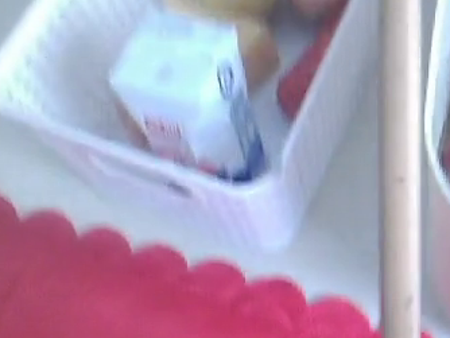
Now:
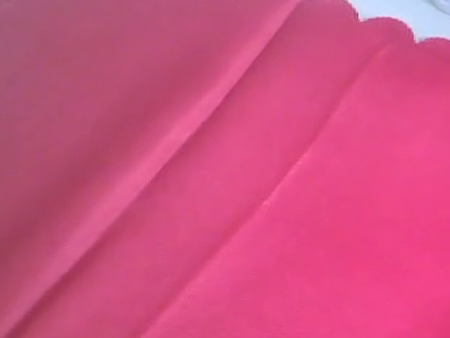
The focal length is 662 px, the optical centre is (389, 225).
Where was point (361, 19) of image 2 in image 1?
[21, 216]
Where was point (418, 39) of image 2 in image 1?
[80, 233]
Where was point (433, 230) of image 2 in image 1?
out of view
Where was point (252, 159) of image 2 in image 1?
out of view
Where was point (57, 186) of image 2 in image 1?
out of view
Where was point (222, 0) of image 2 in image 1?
out of view
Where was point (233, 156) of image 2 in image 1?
out of view
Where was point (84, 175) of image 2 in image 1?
out of view
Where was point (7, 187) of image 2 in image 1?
out of view
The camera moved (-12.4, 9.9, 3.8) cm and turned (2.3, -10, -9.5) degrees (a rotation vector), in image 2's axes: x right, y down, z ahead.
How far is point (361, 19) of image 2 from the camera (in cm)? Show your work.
Same point in image 1: (21, 216)
Lens distortion: small
With the camera's turn undone = (21, 216) rotated by (-2.3, 10, 9.5) degrees = (164, 195)
Shift in x = 164 - 361 = -197 px
Pixels from centre = 164 - 389 = -225 px
Depth = (focal length · move right - pixels from centre · move ahead) / shift = (662 · (-12.4) - (-225) · 3.8) / (-197) = (-8208.8 - (-855)) / (-197) = -7353.8 / (-197) = 37.3 cm
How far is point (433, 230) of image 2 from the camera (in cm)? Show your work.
Same point in image 1: out of view, so can't triangulate
Depth by eye ≈ 30.4 cm
